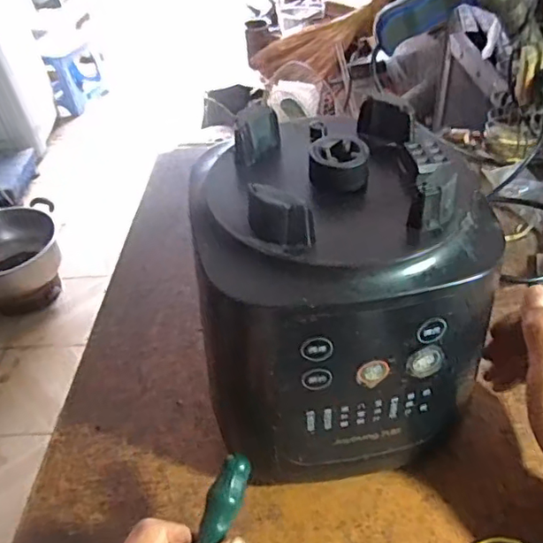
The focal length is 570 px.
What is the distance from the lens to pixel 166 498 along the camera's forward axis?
0.403 meters

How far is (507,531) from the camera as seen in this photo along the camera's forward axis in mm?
366

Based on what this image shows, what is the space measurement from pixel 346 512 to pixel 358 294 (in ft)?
0.604

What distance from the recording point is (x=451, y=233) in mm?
302

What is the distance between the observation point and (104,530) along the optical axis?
1.267ft

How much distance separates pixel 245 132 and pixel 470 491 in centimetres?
29.4

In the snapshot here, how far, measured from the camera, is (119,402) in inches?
18.42

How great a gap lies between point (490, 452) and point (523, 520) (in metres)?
0.056

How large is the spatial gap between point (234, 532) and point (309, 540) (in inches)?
2.03

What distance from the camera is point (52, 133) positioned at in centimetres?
256.0

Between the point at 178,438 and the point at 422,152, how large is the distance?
0.908ft

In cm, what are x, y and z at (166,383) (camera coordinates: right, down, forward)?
(-8.7, 9.7, 48.1)

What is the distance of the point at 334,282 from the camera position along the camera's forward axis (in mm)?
288

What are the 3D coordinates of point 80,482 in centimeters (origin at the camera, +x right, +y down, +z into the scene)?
(-13.9, 15.7, 41.5)

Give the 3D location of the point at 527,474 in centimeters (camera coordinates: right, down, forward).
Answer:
(19.1, 15.1, 39.5)

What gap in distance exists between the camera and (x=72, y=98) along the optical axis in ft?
8.986

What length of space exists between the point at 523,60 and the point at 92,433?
558 mm

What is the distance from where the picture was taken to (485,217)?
320mm
